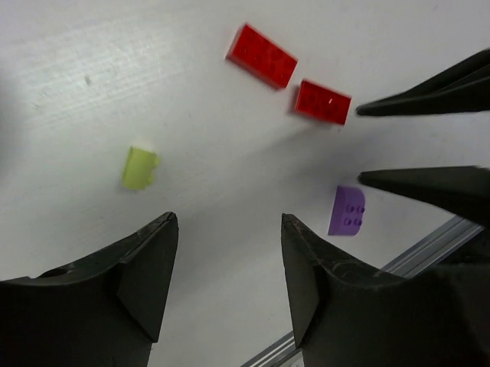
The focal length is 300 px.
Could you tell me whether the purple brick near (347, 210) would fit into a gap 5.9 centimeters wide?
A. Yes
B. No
A
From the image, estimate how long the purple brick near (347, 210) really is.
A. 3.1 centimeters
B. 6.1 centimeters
B
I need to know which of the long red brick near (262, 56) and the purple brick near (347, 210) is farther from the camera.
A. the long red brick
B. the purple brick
B
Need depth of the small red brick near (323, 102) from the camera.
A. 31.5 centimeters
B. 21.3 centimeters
A
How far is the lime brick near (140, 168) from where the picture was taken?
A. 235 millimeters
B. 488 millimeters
A
